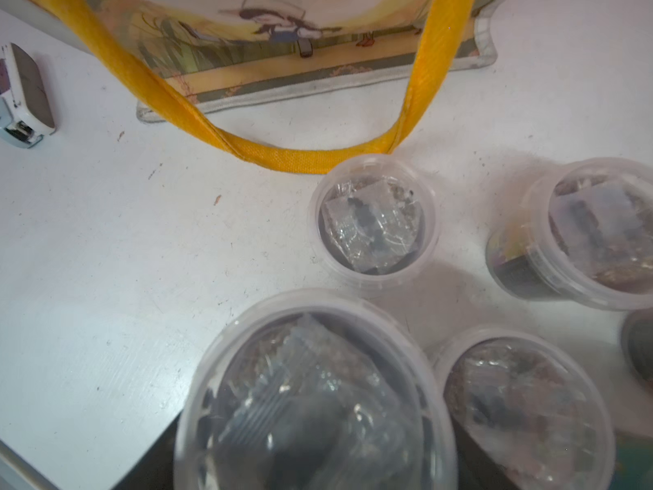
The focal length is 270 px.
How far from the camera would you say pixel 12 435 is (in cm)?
18.0

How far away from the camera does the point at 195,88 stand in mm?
252

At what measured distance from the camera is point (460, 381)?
4.97 inches

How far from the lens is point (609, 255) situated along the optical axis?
138 millimetres

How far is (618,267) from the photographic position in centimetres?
13.7

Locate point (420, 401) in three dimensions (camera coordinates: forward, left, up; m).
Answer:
(0.081, -0.027, -0.042)

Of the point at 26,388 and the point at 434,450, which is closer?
the point at 434,450

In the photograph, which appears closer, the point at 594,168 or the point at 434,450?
the point at 434,450

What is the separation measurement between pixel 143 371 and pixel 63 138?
230mm

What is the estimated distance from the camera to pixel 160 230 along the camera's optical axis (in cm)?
21.9

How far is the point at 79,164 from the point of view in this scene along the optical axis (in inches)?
9.50

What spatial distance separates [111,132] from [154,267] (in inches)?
5.60

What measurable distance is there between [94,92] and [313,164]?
0.247 m

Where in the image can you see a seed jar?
[312,382]

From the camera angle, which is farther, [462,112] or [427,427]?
[462,112]

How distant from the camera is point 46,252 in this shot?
0.716 ft

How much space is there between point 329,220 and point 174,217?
14.8cm

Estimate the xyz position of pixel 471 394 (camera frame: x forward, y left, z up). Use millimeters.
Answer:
(126, -63, -62)
